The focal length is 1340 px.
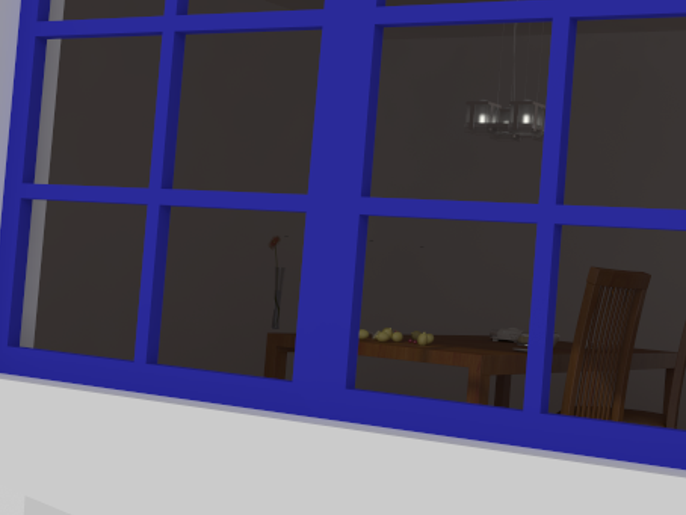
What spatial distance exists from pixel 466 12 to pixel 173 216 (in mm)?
5087

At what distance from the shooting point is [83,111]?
6.68 meters

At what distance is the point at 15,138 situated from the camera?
288cm

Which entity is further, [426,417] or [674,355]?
[674,355]

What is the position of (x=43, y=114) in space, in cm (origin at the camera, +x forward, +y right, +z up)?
(296, -64, 31)

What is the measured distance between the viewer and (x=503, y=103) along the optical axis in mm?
8060

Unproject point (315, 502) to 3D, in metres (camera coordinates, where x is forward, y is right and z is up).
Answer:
(2.27, -0.04, -0.41)

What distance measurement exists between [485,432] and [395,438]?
0.15 metres

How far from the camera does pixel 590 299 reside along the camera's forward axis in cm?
450

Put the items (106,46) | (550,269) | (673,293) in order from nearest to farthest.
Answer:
(550,269) < (106,46) < (673,293)

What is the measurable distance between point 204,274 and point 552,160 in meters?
5.42

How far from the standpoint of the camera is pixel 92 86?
22.0 ft

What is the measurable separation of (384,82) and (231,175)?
4.88ft

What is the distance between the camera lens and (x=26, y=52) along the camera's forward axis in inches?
113

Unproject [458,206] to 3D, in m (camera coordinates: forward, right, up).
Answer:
(2.24, 0.19, 0.09)

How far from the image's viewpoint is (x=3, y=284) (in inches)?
113

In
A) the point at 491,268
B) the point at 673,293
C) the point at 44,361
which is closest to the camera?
the point at 44,361

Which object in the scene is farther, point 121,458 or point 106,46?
point 106,46

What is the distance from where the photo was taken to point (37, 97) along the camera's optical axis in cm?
287

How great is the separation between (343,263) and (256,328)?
549 centimetres

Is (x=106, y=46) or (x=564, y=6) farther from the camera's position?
(x=106, y=46)

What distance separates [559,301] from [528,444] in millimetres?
5707

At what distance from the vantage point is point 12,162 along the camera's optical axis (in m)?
2.88
